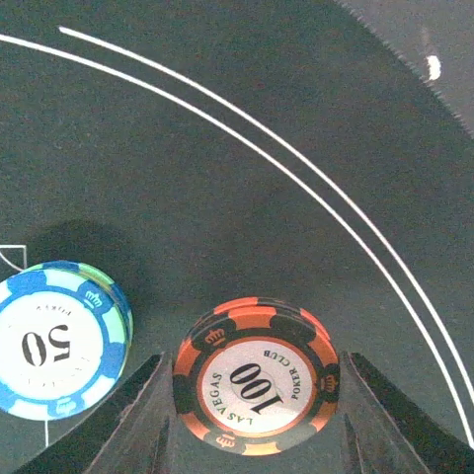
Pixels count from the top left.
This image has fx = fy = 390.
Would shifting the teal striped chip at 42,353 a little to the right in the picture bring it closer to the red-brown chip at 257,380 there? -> yes
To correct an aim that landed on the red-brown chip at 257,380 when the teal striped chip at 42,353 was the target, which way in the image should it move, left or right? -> left
